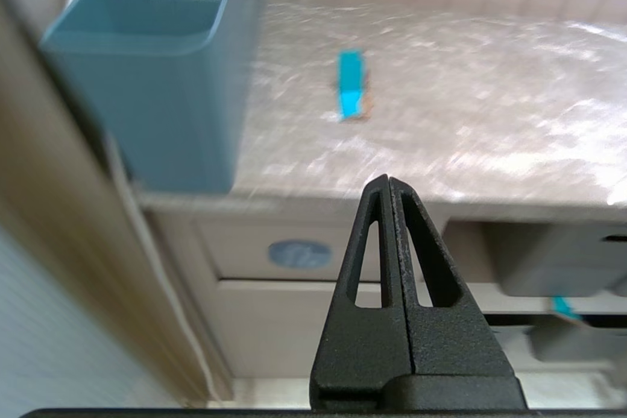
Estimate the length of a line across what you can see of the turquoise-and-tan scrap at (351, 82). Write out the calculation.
True span: about 9.6 cm
Edges: (350, 118), (352, 49)
Span in the image = sqrt((352 - 350)^2 + (118 - 49)^2) = 69 px
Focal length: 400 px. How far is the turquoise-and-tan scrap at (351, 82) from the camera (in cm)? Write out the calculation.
Depth = focal length * true span / span in the image = 400 * 9.6 / 69 = 55.7 cm
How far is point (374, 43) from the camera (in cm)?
68.3
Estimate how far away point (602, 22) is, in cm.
82.4
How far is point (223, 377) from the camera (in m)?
1.013
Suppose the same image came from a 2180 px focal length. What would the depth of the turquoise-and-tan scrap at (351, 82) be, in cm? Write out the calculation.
Depth = focal length * true span / span in the image = 2180 * 9.6 / 69 = 303.3 cm
